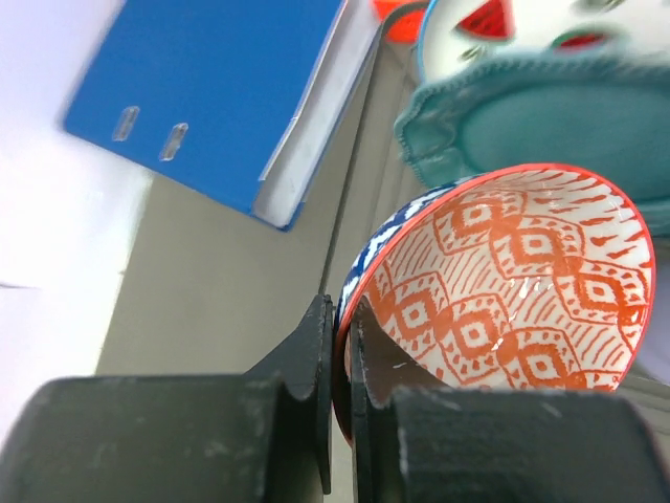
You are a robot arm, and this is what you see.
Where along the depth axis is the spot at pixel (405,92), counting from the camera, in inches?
15.8 inches
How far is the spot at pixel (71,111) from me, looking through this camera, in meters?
0.489 meters
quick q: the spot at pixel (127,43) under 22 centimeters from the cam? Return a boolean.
false
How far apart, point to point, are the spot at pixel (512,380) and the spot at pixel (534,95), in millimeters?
132 millimeters
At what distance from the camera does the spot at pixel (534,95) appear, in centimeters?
19.3 centimeters
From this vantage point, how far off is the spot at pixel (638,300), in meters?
0.139 meters
